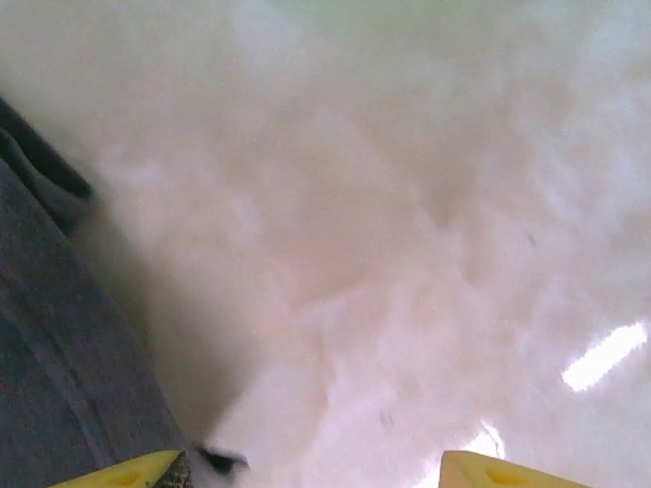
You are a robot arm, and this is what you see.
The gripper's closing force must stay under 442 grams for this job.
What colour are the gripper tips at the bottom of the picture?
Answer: The gripper tips are yellow.
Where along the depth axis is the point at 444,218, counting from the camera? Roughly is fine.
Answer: approx. 135 millimeters
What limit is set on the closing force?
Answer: Under 442 grams
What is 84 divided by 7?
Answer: It's 12
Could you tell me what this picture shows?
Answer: A dark grey piece of fabric lies on the left of a shiny, pale marbled surface, with yellow gripper tips at the bottom edge.
